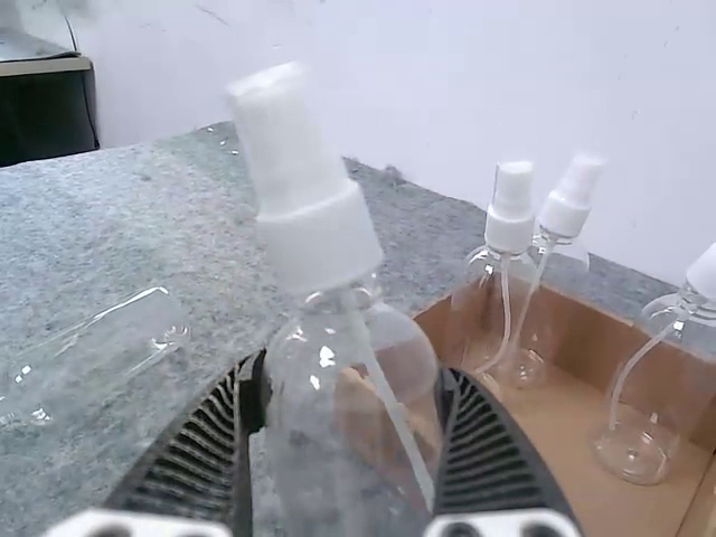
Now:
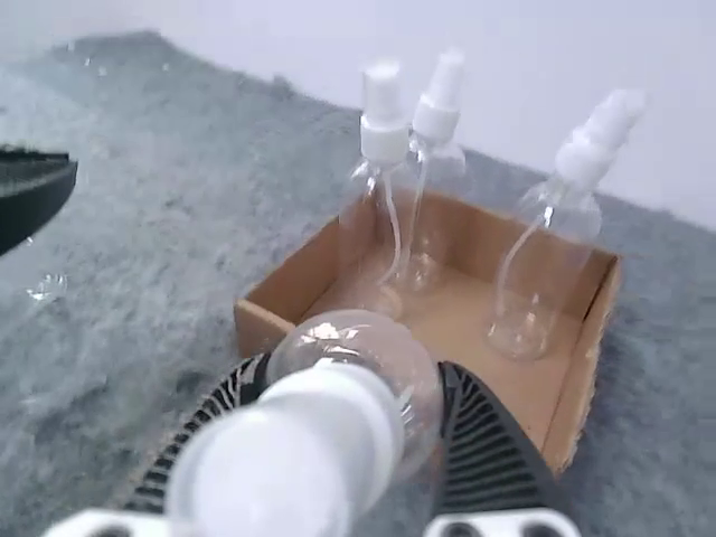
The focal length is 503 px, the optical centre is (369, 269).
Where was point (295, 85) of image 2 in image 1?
[405, 174]
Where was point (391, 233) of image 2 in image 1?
[501, 322]
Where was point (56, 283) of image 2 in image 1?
[180, 334]
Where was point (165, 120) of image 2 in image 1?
hidden
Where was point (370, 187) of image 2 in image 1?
[488, 274]
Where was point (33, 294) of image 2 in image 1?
[157, 344]
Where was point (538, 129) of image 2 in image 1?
[653, 234]
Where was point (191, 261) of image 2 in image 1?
hidden
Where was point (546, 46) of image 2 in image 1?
[666, 154]
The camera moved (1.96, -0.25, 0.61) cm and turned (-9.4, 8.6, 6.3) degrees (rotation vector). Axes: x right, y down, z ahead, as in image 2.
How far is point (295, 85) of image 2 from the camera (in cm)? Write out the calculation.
In image 1: (405, 174)
Lens distortion: small
Without the rotation = (405, 174) rotated by (9.4, -8.6, -6.3) degrees = (313, 85)
Shift in x = 313 - 295 = 18 px
Pixels from centre = 313 - 369 = -56 px
Depth = (focal length * move right - pixels from centre * move ahead) / shift = (503 * 1.96 - (-56) * 0.61) / 18 = (985.88 - (-34.16)) / 18 = 1020.04 / 18 = 56.7 cm
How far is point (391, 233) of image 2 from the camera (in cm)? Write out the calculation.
In image 1: (501, 322)
Lens distortion: small
Without the rotation = (501, 322) rotated by (9.4, -8.6, -6.3) degrees = (423, 229)
Shift in x = 423 - 391 = 32 px
Pixels from centre = 423 - 369 = 54 px
Depth = (focal length * move right - pixels from centre * move ahead) / shift = (503 * 1.96 - 54 * 0.61) / 32 = (985.88 - 32.94) / 32 = 952.94 / 32 = 29.8 cm
